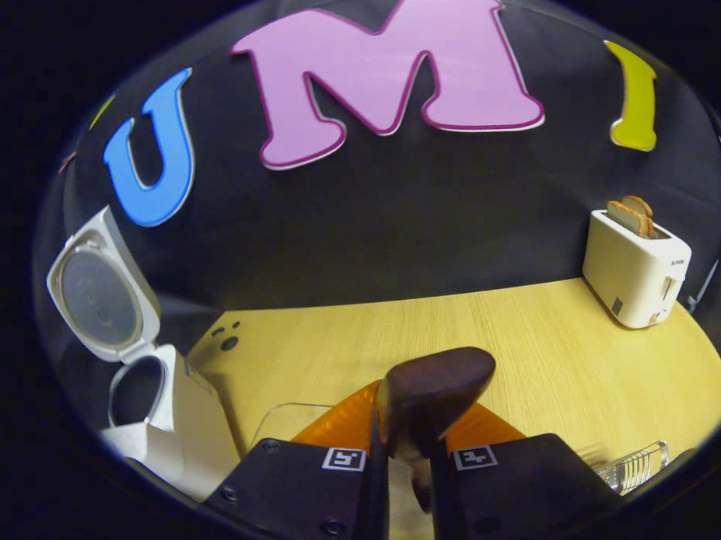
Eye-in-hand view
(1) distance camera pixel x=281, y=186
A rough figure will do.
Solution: about 12 inches
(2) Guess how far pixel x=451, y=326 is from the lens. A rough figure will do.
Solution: about 15 inches
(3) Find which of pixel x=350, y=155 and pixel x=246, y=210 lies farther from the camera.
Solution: pixel x=246, y=210
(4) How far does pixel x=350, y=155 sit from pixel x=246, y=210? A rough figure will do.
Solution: about 7 inches
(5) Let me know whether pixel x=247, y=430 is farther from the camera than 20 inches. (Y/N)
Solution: N
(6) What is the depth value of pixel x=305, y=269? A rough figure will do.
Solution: about 17 inches
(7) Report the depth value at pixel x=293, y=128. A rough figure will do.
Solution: about 10 inches
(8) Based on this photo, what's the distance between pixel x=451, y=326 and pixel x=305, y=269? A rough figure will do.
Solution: about 11 inches
